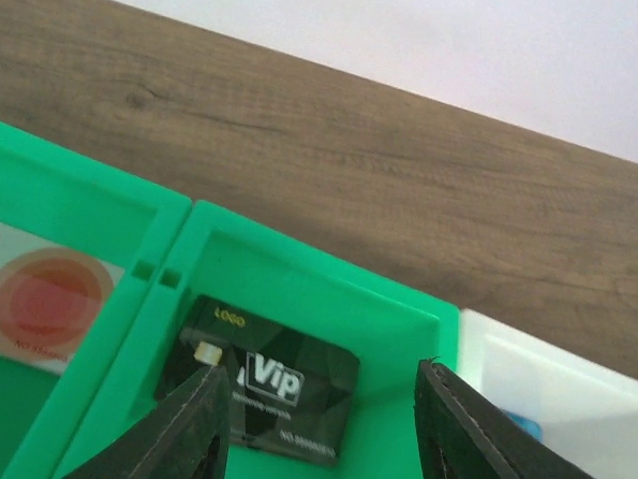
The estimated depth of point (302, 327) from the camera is 21 centimetres.
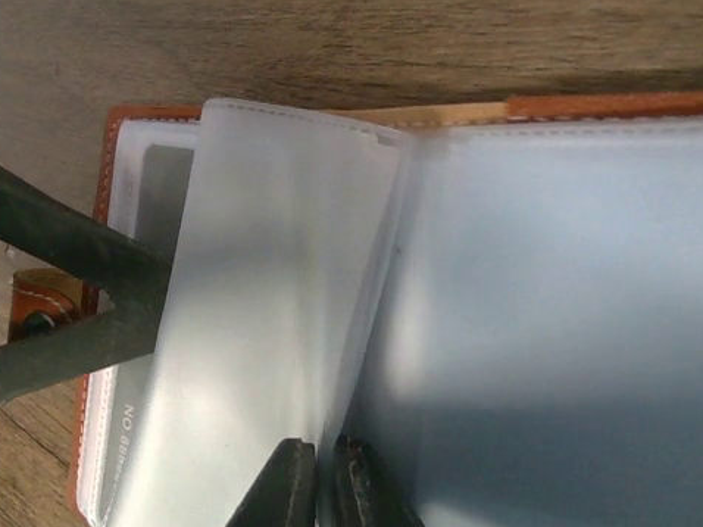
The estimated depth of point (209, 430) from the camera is 10 centimetres.
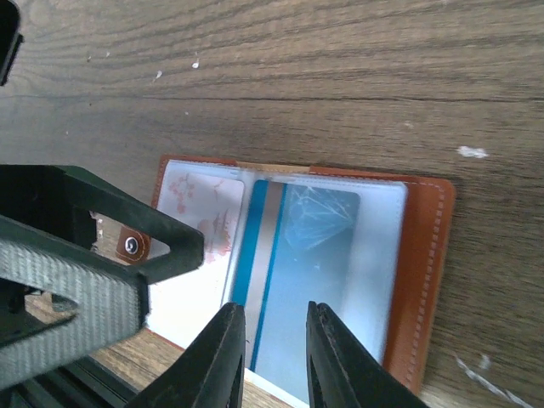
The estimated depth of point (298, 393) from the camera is 13 centimetres.
